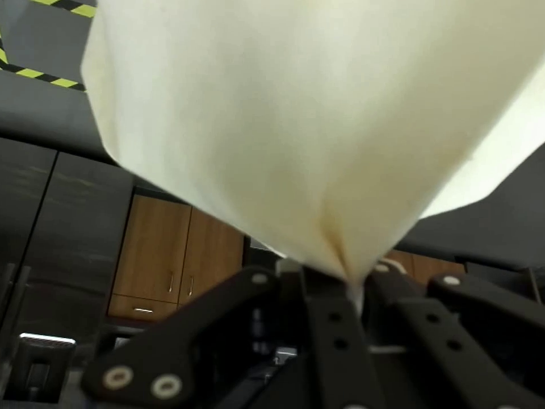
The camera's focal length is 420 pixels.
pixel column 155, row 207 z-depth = 2.46 m
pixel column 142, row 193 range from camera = 2.47 m
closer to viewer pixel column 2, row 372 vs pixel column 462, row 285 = pixel column 462, row 285
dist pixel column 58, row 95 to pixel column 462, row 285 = 2.13 m
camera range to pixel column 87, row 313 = 1.88 m
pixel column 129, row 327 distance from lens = 2.10 m
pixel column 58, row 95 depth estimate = 1.90 m
